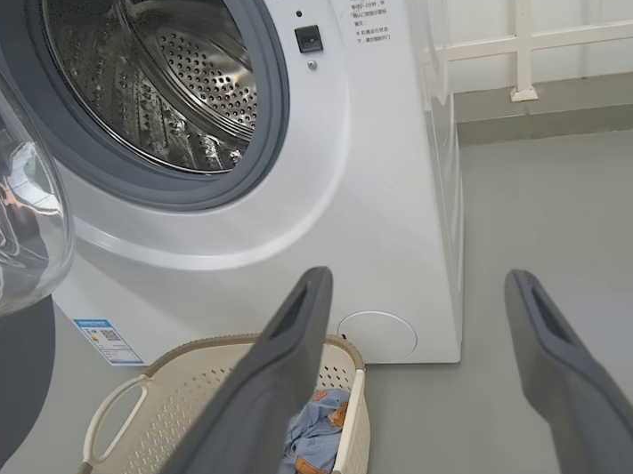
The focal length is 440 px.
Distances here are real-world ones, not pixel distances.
What's the as-the-crow-flies distance from the spot at pixel 544,40 to the spot at pixel 354,140? Roughly 33.7 inches.
How far into the scene is the spot at pixel 334,52, counting from the camera? Roughly 14.8 inches.
Now determine: the spot at pixel 565,369 or the spot at pixel 139,441, which is farther from the camera? The spot at pixel 139,441.
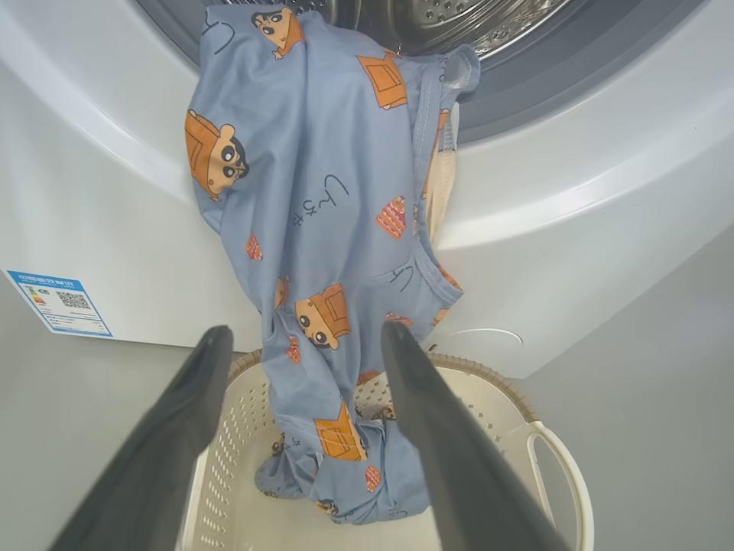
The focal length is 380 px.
What's the as-the-crow-flies distance from the spot at pixel 152,29 to the spot at pixel 469,84? Roughly 7.2 inches.
How far into the scene is the spot at pixel 286,77, counting from the camera? Roughly 8.2 inches.
Now determine: the spot at pixel 576,122 or the spot at pixel 595,41, which is farther from the camera? The spot at pixel 576,122.
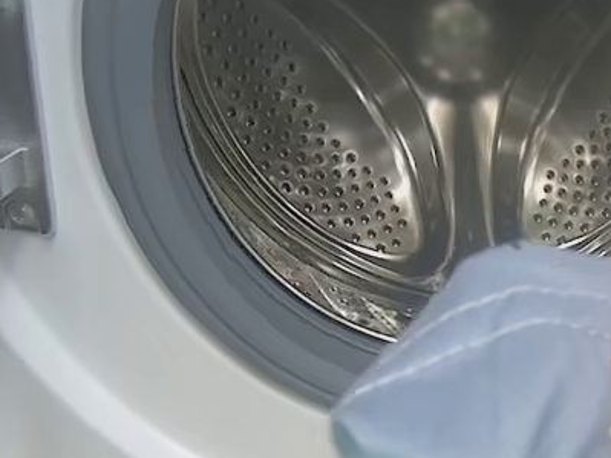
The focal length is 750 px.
What's the as-the-crow-flies distance from the spot at pixel 291,117 to the spot at pixel 337,157? Roughly 1.8 inches.
How far into the scene is the spot at pixel 193,402, counting from the camera? Roughly 16.3 inches.
Now determine: the spot at pixel 97,305 or the spot at pixel 499,6, which is farther from the camera? The spot at pixel 499,6.
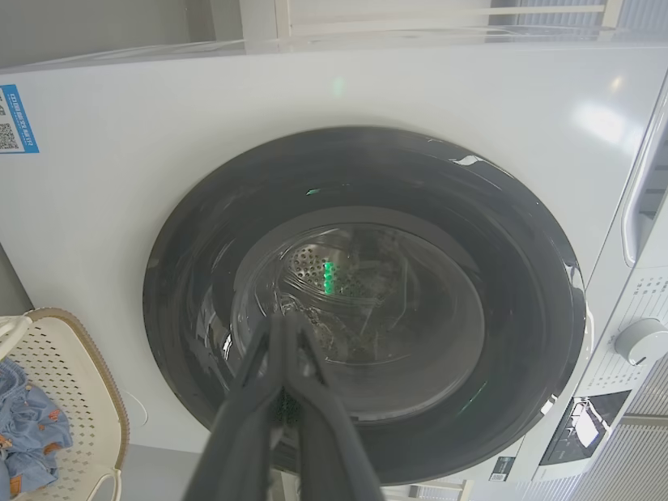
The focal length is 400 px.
What's the as-the-crow-flies distance from the spot at pixel 82,294 to the spot at pixel 262,5? Roughly 27.8 inches.
How far into the scene is the spot at pixel 96,314, counting from the camera? Roughly 18.6 inches.
Now determine: the spot at pixel 219,203 or the spot at pixel 82,294, which is farther from the camera? The spot at pixel 82,294.
